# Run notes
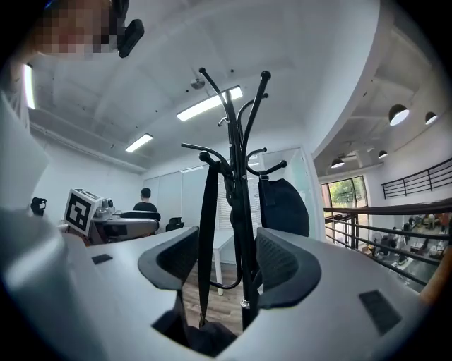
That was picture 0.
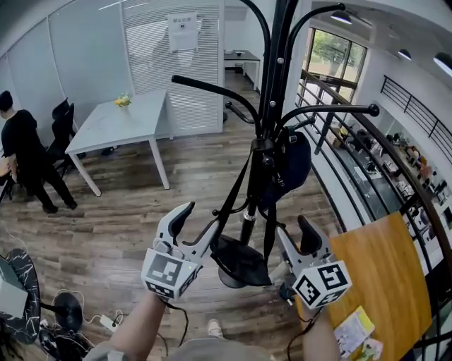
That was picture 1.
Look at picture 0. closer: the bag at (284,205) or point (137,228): point (137,228)
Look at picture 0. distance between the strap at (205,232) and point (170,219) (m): 2.41
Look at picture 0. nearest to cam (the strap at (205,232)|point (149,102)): strap at (205,232)
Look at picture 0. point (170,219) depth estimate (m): 2.14
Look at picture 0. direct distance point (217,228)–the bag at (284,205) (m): 2.40
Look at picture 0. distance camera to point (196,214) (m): 2.56
